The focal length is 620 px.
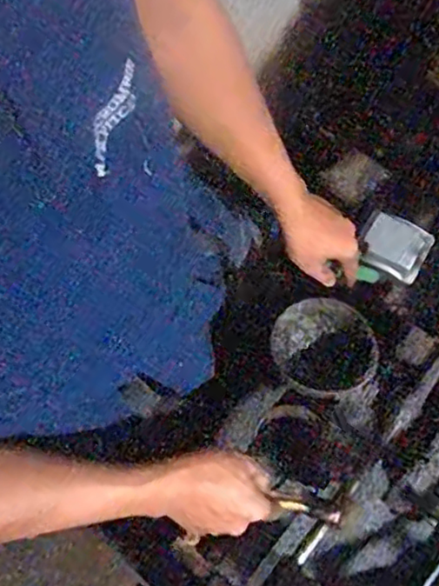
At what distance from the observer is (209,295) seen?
0.572 metres

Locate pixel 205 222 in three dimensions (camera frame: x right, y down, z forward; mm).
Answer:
(-11, -57, 504)

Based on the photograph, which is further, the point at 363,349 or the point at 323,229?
the point at 363,349

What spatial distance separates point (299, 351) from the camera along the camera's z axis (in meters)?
0.768

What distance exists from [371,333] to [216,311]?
0.821 feet

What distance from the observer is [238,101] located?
0.491 meters

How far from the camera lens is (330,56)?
1067 mm

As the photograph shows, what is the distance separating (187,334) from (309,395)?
0.740 feet

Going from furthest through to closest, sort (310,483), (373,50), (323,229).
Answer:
(373,50), (310,483), (323,229)

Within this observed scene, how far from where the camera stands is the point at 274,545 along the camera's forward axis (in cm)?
74.1

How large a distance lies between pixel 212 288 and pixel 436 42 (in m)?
0.779

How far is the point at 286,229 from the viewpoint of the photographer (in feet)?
1.986

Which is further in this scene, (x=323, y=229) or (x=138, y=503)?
(x=323, y=229)

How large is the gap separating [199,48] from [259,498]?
0.388 meters

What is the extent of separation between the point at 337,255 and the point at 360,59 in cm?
53.8

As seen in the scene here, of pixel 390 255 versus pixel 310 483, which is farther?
pixel 390 255

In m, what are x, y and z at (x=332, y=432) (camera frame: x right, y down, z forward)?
(0.129, 0.159, 0.710)

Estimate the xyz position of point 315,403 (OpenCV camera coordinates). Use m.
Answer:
(0.112, 0.130, 0.728)

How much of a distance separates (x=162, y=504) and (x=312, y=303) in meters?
0.344

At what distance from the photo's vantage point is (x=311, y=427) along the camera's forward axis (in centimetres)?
71.8

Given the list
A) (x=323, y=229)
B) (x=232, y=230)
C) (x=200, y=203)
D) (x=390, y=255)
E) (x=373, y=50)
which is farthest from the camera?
(x=373, y=50)

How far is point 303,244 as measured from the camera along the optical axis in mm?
627

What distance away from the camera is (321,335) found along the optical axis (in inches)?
30.26
